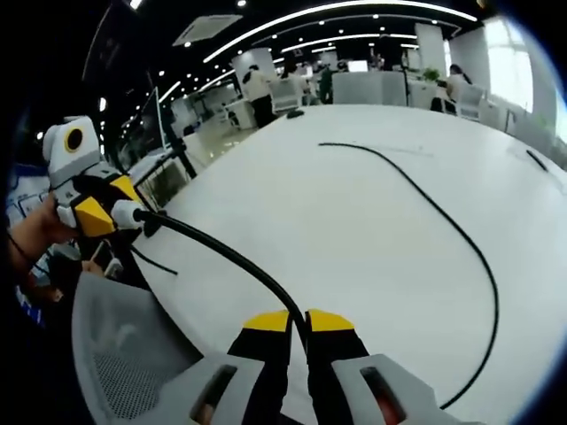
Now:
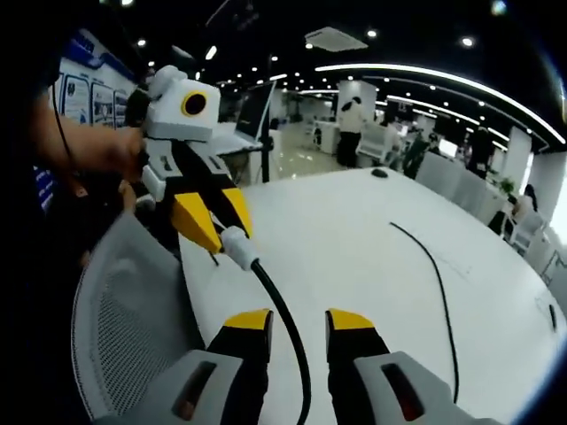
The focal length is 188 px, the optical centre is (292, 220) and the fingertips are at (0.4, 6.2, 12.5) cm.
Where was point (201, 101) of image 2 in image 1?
[78, 133]
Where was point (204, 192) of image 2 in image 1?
[96, 193]
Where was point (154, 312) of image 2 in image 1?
[145, 345]
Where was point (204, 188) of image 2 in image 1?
[97, 191]
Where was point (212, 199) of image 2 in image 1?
[103, 194]
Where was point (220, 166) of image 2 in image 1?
[109, 171]
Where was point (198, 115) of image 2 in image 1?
[80, 145]
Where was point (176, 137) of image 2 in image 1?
[74, 174]
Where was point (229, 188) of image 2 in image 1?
[116, 179]
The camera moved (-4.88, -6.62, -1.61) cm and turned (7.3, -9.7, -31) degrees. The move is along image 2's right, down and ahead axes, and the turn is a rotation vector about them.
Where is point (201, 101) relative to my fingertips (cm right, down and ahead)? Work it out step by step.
Same point in image 1: (78, 133)
Lens distortion: too large to triangulate
Depth ≈ 14.7 cm
Right of the camera ≈ -9.3 cm
Down from the camera ≈ -12.2 cm
From the fingertips = (right, down, depth) − fingertips = (-9.3, -12.2, 14.7) − (0.4, 6.2, 12.5) = (-9.7, -18.4, 2.2) cm
Would the fingertips close on that exact spot? no
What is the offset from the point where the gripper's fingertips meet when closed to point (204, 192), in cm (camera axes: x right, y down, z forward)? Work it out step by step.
Same point in image 1: (96, 193)
Lens distortion: too large to triangulate
Depth ≈ 15.4 cm
Right of the camera ≈ -7.9 cm
Down from the camera ≈ -2.5 cm
From the fingertips = (right, down, depth) − fingertips = (-7.9, -2.5, 15.4) − (0.4, 6.2, 12.5) = (-8.3, -8.7, 2.9) cm
Would the fingertips close on that exact spot? no
